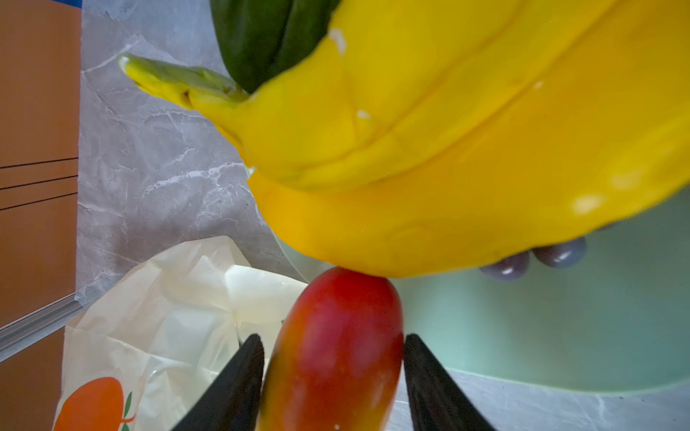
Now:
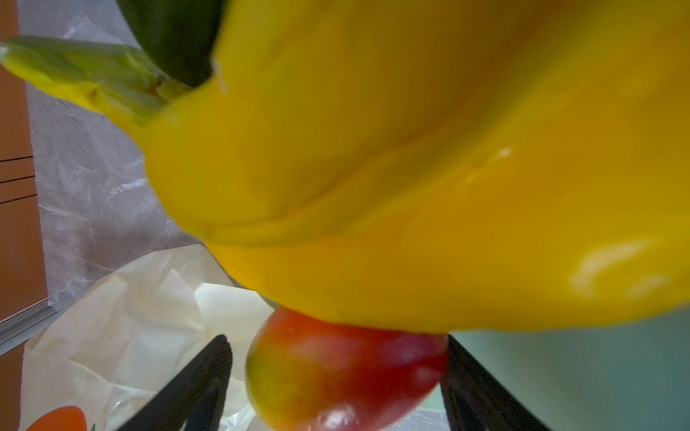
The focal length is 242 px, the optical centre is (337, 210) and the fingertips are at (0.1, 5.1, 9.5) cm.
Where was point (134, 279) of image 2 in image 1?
[167, 265]
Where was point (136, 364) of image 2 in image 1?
[171, 338]
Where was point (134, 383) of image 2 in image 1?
[169, 354]
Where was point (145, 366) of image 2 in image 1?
[179, 340]
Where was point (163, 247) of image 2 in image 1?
[191, 239]
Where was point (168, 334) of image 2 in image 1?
[199, 313]
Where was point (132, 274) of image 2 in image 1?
[165, 261]
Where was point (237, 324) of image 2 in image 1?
[261, 306]
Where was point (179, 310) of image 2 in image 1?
[207, 295]
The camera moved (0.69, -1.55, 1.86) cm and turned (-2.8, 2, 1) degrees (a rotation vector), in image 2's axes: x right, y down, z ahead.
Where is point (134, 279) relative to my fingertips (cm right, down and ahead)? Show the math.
Same point in image 1: (167, 265)
Lens distortion: small
With the camera's turn undone = (167, 265) rotated by (2.8, -2, -1) degrees = (157, 257)
Shift in x = 157 - 134 = 23 px
Pixels from centre = 157 - 337 = -180 px
Depth = (focal length * move right - pixels from centre * move ahead) / shift = (242 * 0.69 - (-180) * 1.86) / 23 = (166.98 - (-334.8)) / 23 = 501.78 / 23 = 21.8 cm
Right of the camera ~ -18.3 cm
Down from the camera ~ 5.8 cm
Offset = (right, down, depth) - fingertips = (-18.3, 5.8, 21.8) - (0.1, 5.1, 9.5) = (-18.4, 0.7, 12.3) cm
Between the fingers? no
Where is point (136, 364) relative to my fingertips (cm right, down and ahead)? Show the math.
Same point in image 1: (171, 338)
Lens distortion: small
With the camera's turn undone = (171, 338) rotated by (2.8, -2, -1) degrees = (165, 329)
Shift in y = 329 - 364 = -35 px
Pixels from centre = 329 - 210 = 119 px
Depth = (focal length * move down - pixels from centre * move ahead) / shift = (242 * (-1.55) - 119 * 1.86) / (-35) = (-375.1 - 221.34) / (-35) = -596.44 / (-35) = 17.0 cm
Right of the camera ~ -14.1 cm
Down from the camera ~ 10.1 cm
Offset = (right, down, depth) - fingertips = (-14.1, 10.1, 17.0) - (0.1, 5.1, 9.5) = (-14.2, 5.0, 7.5) cm
Between the fingers? no
